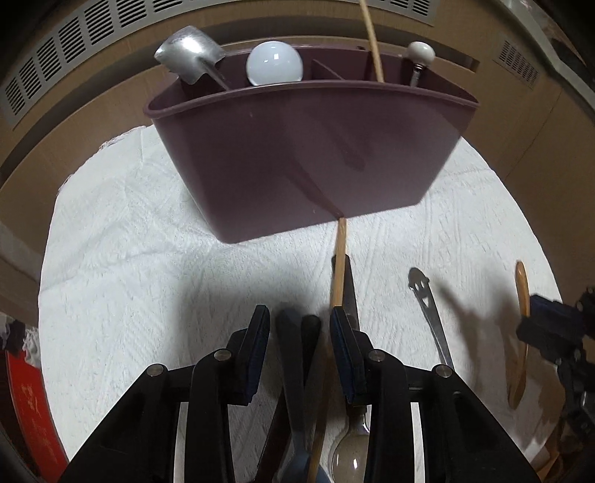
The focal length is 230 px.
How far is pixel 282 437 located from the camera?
0.10 m

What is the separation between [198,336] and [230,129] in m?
0.12

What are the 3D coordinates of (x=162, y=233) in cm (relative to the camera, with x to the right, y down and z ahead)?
(-10.6, -1.4, 15.5)

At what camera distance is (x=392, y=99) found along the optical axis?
7.8cm

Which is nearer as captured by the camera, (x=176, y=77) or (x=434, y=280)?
(x=176, y=77)

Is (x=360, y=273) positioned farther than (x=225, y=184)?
Yes

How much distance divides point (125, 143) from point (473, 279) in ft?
1.27

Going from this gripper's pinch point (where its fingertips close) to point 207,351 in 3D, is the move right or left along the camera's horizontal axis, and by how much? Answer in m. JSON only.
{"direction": "left", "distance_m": 0.055}

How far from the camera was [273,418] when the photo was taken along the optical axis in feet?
0.34

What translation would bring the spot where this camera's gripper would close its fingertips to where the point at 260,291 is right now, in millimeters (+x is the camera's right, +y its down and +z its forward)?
(-23, -10, 10)

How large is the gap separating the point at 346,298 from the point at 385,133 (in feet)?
0.32

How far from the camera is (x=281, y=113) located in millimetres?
77

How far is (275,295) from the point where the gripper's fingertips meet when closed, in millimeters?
18

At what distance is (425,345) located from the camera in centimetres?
12.5

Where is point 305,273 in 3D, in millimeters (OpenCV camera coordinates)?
(5, 14, 146)

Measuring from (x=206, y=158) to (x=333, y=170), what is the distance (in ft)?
0.21

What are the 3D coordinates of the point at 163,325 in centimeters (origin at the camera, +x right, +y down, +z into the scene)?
(-8.9, 4.9, 12.6)

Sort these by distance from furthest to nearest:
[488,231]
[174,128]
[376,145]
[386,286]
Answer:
[488,231], [386,286], [376,145], [174,128]

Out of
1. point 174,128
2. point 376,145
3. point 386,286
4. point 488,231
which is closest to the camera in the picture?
point 174,128

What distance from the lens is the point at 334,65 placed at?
11.8 cm

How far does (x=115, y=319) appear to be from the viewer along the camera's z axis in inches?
4.86

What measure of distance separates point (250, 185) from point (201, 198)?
1.08 inches

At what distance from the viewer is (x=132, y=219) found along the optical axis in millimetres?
160

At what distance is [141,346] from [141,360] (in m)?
0.01

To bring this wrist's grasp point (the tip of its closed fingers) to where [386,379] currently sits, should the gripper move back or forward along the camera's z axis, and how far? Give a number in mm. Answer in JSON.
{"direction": "back", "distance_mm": 66}

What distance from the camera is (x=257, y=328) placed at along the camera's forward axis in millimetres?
100
